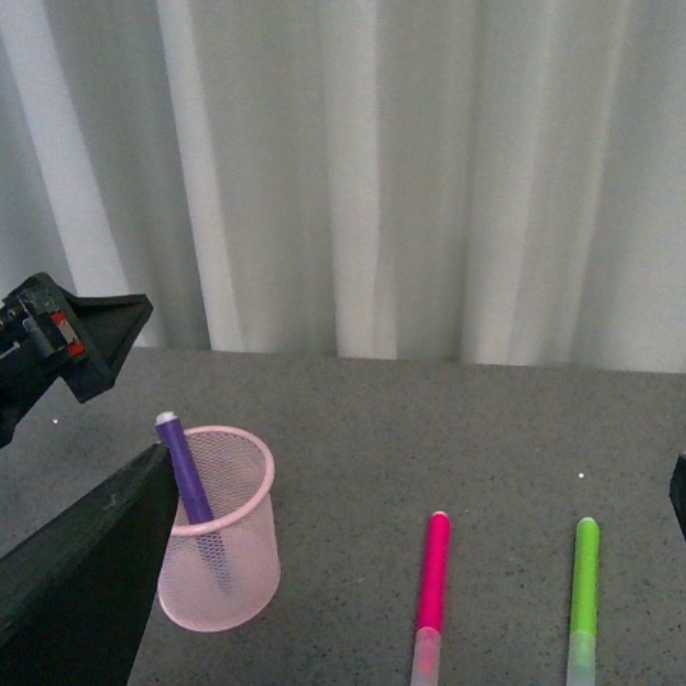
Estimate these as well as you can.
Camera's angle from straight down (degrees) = 59
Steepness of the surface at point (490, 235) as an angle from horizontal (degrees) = 89
